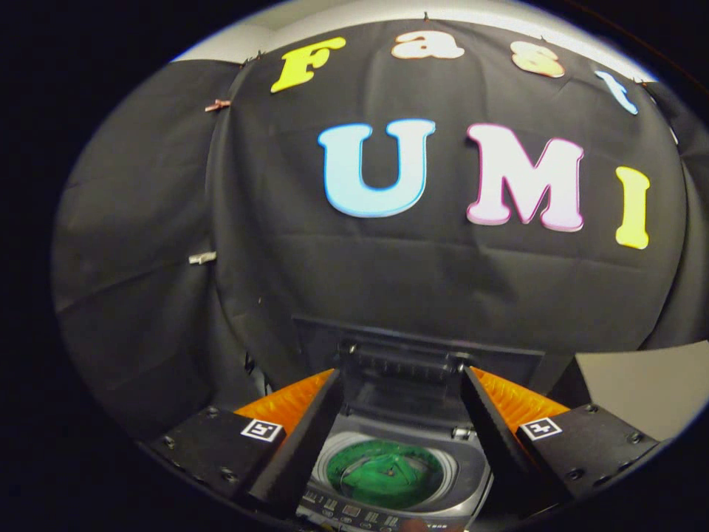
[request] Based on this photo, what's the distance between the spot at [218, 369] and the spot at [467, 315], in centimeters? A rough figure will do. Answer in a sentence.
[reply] The spot at [218, 369] and the spot at [467, 315] sit about 105 centimeters from each other.
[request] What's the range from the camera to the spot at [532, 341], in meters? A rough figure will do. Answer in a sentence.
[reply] The range from the camera to the spot at [532, 341] is 0.56 meters.
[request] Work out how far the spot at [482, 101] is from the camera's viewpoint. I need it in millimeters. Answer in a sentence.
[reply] Along the camera's viewing axis, the spot at [482, 101] is 443 millimeters out.
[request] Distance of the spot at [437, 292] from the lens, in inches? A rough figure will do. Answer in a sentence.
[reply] The camera is separated from the spot at [437, 292] by 25 inches.
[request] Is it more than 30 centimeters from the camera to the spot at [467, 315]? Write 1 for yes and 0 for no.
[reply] 1
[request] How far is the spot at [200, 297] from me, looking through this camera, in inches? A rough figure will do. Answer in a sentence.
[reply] Relative to the camera, the spot at [200, 297] sits at a depth of 32 inches.
